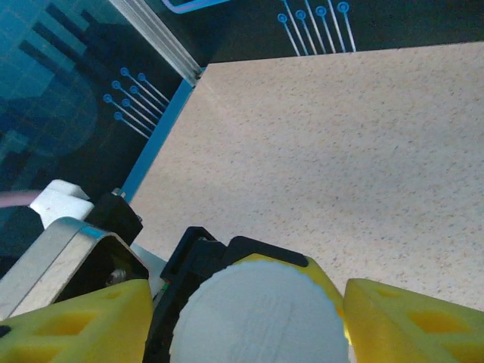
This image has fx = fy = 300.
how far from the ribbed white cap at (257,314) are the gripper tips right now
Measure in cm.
2.1

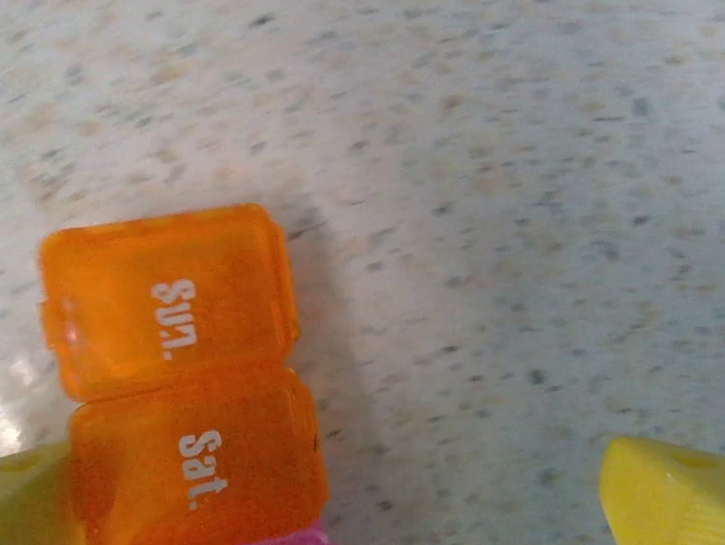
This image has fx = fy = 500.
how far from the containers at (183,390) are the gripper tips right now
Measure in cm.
3.4

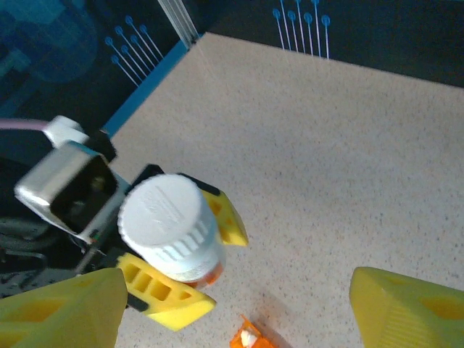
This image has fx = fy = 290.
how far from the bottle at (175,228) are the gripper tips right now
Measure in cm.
4.4

